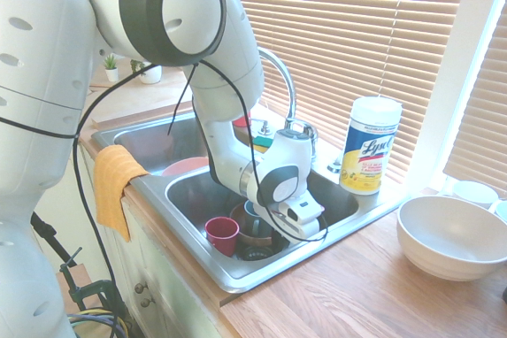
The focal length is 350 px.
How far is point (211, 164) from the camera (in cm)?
71.0
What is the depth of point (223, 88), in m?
0.466
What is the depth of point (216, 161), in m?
0.696
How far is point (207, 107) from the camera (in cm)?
51.0
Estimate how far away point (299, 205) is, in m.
0.743
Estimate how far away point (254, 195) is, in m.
0.657
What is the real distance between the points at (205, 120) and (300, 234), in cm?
33.0
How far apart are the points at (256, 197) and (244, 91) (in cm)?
22.8
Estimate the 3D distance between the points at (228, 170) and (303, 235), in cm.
21.5
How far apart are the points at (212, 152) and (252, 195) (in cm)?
11.6
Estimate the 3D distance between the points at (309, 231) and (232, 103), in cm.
35.9
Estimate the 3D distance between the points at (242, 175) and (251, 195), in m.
0.042
